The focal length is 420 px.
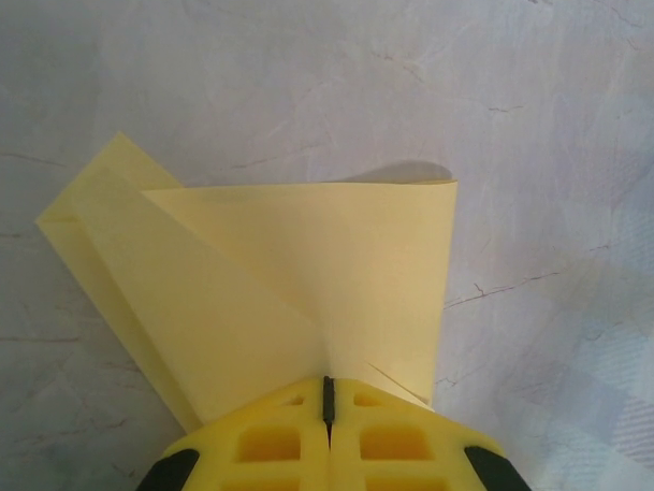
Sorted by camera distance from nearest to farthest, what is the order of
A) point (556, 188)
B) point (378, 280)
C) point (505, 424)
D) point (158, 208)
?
point (158, 208)
point (378, 280)
point (556, 188)
point (505, 424)

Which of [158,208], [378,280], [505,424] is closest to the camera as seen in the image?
[158,208]

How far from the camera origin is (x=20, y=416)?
0.190ft

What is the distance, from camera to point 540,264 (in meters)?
0.148

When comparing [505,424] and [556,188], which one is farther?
[505,424]

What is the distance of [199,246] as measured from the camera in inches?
2.64

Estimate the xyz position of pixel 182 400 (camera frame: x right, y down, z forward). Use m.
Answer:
(-0.025, 0.027, 0.073)

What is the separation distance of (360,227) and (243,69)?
0.038 meters

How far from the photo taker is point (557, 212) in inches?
5.72

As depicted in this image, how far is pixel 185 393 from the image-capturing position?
0.073 meters

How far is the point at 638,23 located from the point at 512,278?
0.331 ft

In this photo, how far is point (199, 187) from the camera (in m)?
0.065

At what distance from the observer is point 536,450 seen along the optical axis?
0.199 meters

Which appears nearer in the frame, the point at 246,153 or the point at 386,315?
the point at 246,153

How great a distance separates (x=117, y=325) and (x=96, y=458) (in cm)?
2.3

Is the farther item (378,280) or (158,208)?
(378,280)

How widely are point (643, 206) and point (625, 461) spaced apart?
0.264 meters

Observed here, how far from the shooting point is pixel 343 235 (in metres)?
0.085

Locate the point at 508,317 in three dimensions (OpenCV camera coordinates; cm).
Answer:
(6.2, 2.4, 14.3)

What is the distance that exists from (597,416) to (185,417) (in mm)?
269

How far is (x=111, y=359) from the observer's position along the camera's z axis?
0.063m

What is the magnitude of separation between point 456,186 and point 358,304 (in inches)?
1.56

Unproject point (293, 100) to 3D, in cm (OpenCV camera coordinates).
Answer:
(-0.6, -2.4, 7.1)
